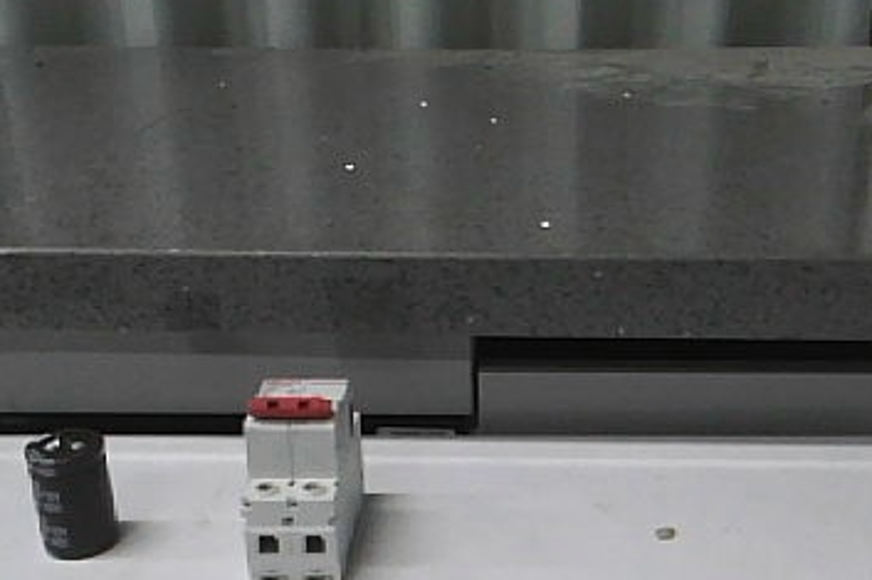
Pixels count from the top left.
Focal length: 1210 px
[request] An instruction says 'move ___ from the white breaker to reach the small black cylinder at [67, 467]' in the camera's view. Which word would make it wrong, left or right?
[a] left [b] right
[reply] b
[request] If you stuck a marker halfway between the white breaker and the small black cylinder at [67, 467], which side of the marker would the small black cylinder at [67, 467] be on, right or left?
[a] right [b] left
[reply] b
